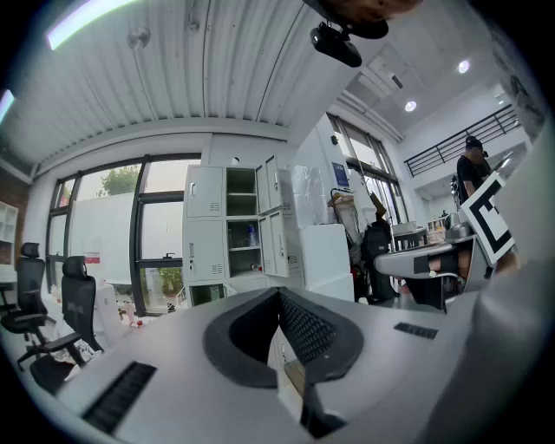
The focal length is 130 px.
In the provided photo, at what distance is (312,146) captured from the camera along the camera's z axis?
6.805 feet

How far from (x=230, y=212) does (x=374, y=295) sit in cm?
201.2

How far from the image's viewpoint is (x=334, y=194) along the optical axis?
65.87 inches

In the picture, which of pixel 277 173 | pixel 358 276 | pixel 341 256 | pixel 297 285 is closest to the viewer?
pixel 277 173

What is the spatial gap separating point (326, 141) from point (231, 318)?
292.0 cm

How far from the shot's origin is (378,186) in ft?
10.810

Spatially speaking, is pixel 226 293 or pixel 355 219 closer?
pixel 226 293

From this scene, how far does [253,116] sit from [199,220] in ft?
5.556

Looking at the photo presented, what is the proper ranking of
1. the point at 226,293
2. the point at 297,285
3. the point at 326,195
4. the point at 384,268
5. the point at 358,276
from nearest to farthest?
1. the point at 384,268
2. the point at 226,293
3. the point at 297,285
4. the point at 358,276
5. the point at 326,195

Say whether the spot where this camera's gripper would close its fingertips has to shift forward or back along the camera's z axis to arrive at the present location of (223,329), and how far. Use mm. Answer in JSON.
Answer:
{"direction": "back", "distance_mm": 59}

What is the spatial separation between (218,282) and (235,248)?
0.896 feet

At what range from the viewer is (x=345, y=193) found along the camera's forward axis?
5.726 ft

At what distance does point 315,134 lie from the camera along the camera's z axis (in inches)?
86.00

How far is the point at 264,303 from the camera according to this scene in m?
0.085

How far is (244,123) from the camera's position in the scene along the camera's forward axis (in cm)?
158.3

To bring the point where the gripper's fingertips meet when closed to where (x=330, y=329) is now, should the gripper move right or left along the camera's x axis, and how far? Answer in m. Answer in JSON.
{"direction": "right", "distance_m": 0.020}

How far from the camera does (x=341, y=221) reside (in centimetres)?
158.6

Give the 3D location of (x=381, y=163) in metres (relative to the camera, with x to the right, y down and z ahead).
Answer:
(3.775, -2.168, 3.727)

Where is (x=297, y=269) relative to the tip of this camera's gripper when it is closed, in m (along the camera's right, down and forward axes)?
(0.158, 0.323, 0.928)

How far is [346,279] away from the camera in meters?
1.096

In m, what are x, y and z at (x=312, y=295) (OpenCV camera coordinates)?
(0.028, 0.056, 0.093)

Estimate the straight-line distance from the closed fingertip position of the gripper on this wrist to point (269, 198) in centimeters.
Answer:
87.6

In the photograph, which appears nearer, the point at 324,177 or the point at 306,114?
the point at 306,114

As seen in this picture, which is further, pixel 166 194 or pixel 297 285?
pixel 166 194

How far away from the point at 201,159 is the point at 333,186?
194.8cm

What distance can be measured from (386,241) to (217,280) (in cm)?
173.8

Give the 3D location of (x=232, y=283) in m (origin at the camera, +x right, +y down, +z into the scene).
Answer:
(-0.312, 0.423, 0.859)
